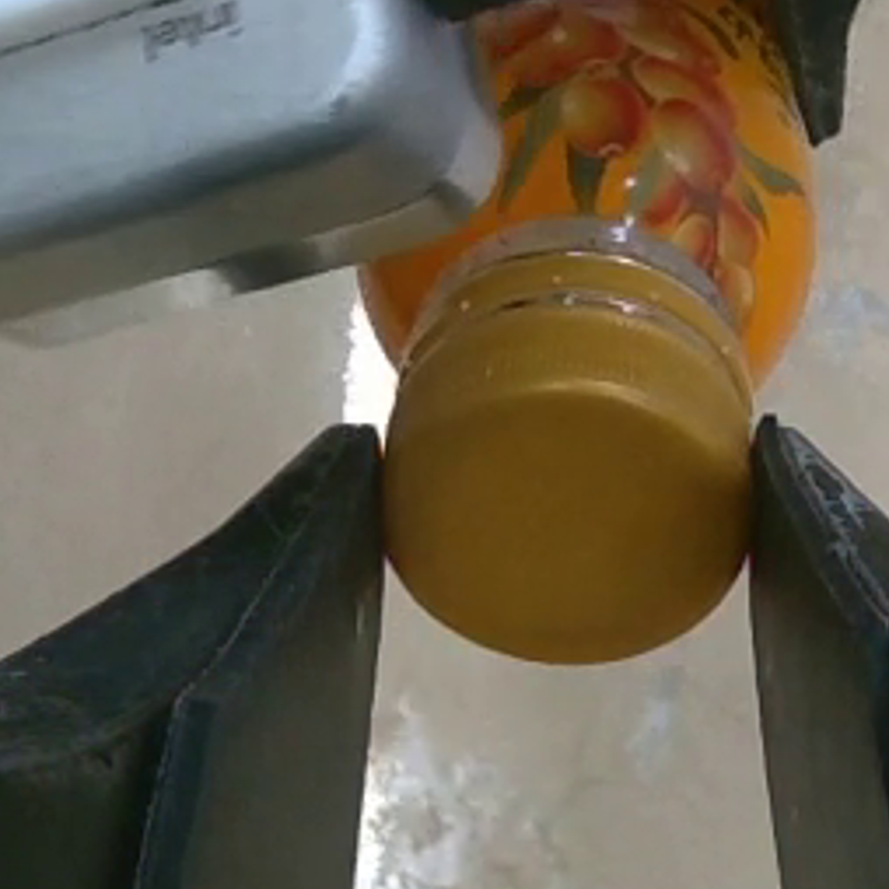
The distance between the camera and the gold cap comes out to 5.3 inches.
The camera is separated from the orange bottle by 5.4 inches.
A grasp on the gold cap requires a jaw opening of about 1.4 inches.
Between the orange bottle near (589,337) and the gold cap near (572,418), the distance is 0.3 inches.
